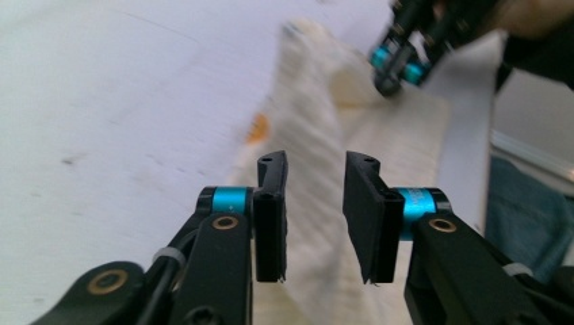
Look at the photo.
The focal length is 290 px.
[INFO] point (395, 255) distance from viewpoint (inches): 3.0
[INFO] point (118, 199) depth from viewpoint (inches): 7.2
[INFO] point (81, 182) to point (118, 199) straight line (inches): 1.2
[INFO] point (84, 29) distance from lens (inches): 11.6
[INFO] point (333, 106) depth estimate (inches): 9.0
[INFO] proximity winner point (81, 182) vs point (389, 211): point (389, 211)
[INFO] point (470, 248) distance to camera (inches): 2.4
